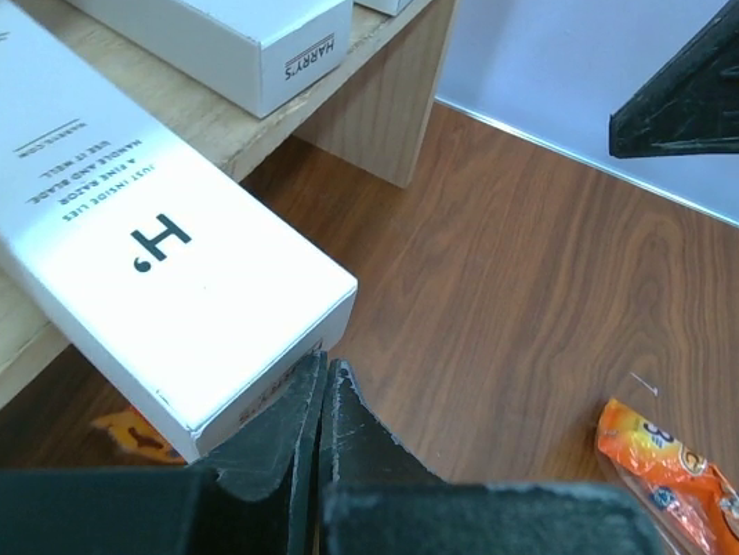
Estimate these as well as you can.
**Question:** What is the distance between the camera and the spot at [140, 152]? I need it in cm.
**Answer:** 15.1 cm

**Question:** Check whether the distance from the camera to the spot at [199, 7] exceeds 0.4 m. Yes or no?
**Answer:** no

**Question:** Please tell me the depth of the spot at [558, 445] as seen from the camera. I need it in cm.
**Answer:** 38.3 cm

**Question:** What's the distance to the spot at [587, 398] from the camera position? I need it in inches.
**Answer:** 16.1 in

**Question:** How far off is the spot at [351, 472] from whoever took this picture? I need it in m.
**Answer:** 0.074 m

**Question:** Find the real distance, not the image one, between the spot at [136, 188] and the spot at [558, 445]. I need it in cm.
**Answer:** 34.2 cm

